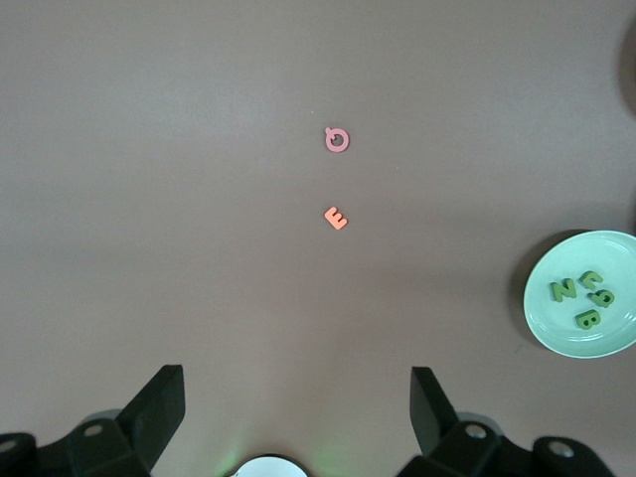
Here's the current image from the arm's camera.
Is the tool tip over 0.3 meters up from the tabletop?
yes
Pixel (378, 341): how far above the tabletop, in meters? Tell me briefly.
It's 0.000 meters up.
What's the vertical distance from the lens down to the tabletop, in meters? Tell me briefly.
It's 0.576 meters up.
